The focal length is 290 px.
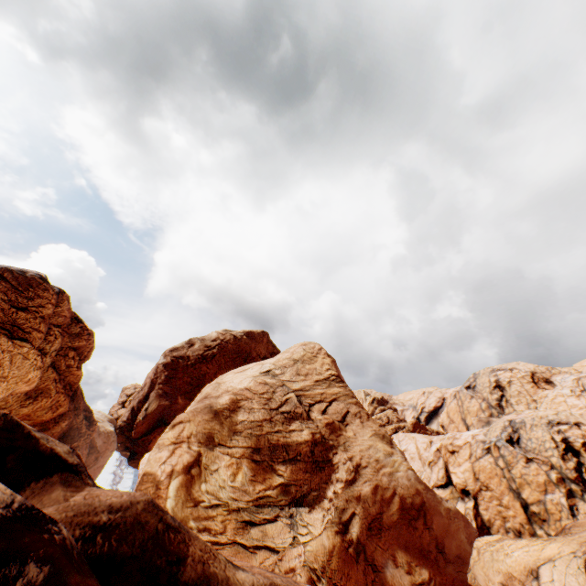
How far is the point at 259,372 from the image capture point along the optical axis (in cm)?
3506

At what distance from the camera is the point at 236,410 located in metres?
27.4

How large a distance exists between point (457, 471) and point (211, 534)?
36470mm

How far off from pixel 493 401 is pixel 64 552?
95.0 metres

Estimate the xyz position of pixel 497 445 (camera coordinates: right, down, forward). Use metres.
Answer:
(26.45, 19.71, 37.88)

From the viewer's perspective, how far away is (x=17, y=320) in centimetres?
2262

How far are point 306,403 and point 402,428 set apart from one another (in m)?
52.1

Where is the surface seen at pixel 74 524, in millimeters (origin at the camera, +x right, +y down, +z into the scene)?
(-3042, 3221, 4082)

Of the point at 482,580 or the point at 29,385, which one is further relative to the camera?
the point at 29,385

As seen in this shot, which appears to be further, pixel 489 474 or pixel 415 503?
pixel 489 474

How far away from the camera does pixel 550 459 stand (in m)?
33.8

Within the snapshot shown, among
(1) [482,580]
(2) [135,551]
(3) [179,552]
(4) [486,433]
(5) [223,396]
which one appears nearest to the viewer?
(2) [135,551]

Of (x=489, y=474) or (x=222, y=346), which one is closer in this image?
(x=489, y=474)

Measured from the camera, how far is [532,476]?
3400 cm

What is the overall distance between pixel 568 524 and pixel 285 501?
1708 centimetres

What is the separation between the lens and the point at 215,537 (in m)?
20.4

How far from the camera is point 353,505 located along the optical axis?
72.7ft

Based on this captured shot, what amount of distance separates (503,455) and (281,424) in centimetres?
3078

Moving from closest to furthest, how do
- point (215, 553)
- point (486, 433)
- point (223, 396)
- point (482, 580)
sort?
point (215, 553) < point (482, 580) < point (223, 396) < point (486, 433)

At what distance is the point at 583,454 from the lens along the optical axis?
3312 cm

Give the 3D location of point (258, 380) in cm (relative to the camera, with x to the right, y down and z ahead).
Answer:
(-363, 926, 3102)

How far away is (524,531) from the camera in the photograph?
33.0 meters

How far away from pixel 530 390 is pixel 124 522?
310 ft
